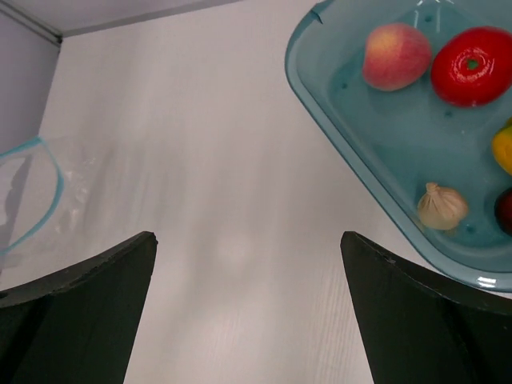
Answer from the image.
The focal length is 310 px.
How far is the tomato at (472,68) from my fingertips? 11.7 in
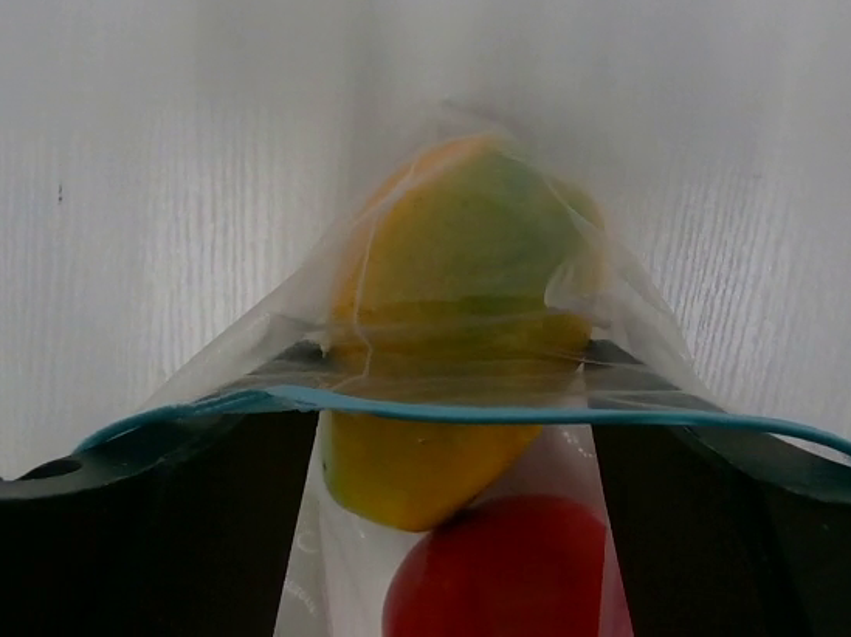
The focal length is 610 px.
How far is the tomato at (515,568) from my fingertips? 2.2 in
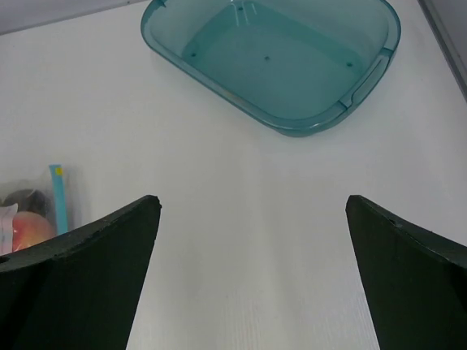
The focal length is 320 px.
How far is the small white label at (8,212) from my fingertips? 16.5 in
